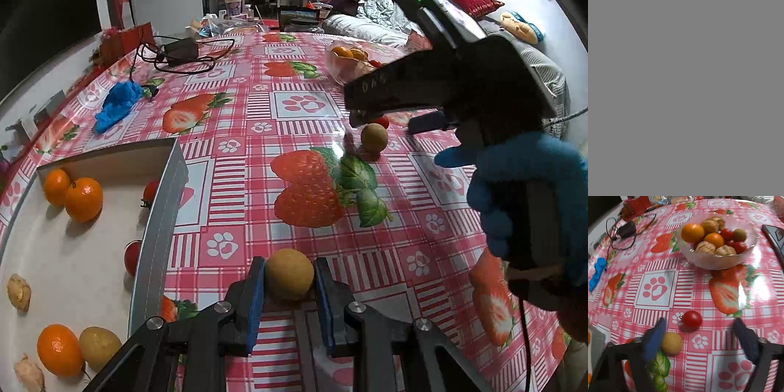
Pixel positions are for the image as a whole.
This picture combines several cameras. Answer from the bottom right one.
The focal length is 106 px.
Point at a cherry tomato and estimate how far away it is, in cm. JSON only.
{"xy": [692, 318], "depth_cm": 11.2}
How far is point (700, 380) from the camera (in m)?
0.092
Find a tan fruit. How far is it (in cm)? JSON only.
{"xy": [672, 343], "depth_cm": 10.2}
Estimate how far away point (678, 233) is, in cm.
14.2
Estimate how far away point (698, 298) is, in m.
0.141
